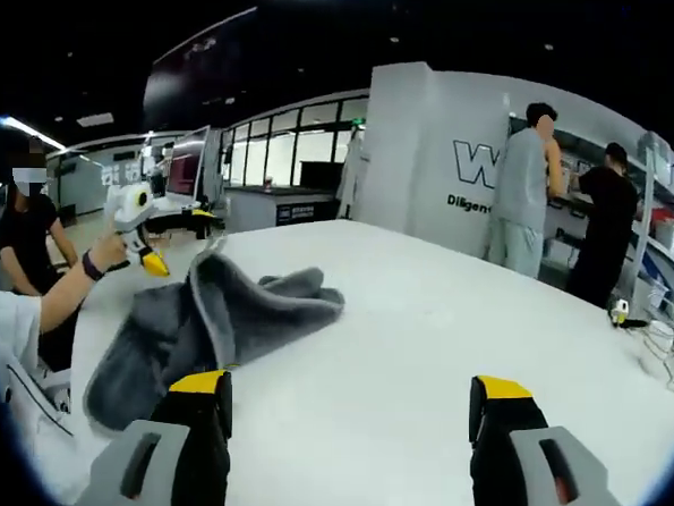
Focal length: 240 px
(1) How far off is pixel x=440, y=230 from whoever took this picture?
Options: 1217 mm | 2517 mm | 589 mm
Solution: 2517 mm
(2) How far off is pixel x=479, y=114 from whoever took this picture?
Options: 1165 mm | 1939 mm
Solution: 1939 mm
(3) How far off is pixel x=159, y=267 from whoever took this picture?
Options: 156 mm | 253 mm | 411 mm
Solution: 253 mm
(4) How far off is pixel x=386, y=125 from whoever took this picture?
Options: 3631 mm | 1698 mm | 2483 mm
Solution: 2483 mm
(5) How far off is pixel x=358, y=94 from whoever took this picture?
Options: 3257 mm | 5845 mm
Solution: 3257 mm
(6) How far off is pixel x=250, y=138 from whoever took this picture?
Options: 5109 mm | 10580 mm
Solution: 5109 mm
